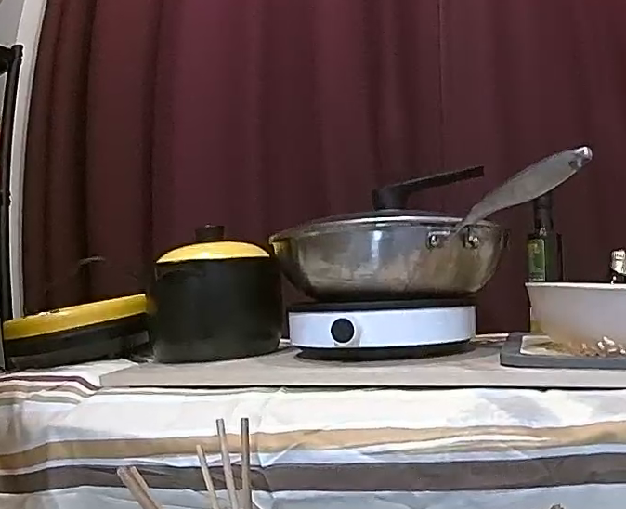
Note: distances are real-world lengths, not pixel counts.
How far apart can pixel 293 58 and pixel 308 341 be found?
701 millimetres

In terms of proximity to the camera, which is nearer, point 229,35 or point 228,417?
point 228,417

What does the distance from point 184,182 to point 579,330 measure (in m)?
0.887

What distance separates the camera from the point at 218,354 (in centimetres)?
80.4

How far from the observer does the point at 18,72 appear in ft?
3.832

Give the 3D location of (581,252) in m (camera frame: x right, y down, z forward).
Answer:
(0.472, -0.020, 0.938)

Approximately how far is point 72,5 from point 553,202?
123.5 centimetres

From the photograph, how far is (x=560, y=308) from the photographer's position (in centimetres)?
56.2

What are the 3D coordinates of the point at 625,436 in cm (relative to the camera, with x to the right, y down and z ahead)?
(27.5, 15.3, 42.8)

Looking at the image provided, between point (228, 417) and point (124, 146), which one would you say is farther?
point (124, 146)

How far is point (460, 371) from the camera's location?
1.885 ft

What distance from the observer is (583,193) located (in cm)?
94.3

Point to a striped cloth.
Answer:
(418, 489)

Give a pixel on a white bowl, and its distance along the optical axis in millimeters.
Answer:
[622, 315], 509 millimeters

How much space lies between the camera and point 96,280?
124.8 cm

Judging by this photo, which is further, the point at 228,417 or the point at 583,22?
the point at 583,22

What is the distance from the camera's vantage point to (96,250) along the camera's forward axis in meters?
1.256

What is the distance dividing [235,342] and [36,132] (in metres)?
0.851

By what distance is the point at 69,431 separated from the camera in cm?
66.9
